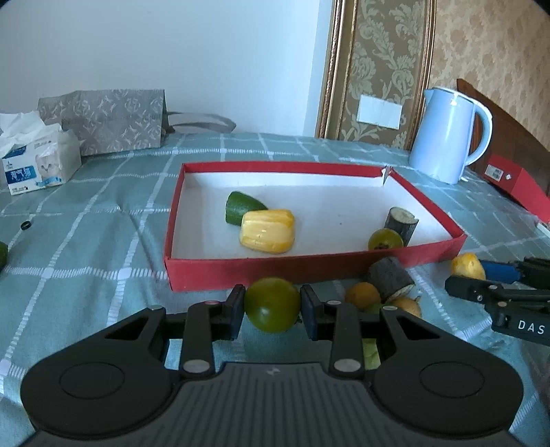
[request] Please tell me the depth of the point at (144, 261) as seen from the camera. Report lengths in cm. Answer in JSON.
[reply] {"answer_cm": 20.4}
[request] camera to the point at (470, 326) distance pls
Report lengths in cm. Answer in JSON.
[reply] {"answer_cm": 17.2}
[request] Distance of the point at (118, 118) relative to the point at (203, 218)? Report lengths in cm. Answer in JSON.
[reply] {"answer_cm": 32.9}
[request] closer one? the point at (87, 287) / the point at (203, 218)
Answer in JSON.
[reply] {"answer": "point at (87, 287)"}
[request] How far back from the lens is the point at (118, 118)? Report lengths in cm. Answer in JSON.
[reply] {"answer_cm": 39.7}
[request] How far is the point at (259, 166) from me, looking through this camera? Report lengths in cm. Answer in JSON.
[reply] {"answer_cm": 34.5}
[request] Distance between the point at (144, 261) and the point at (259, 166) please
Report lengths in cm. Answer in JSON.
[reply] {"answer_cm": 20.4}
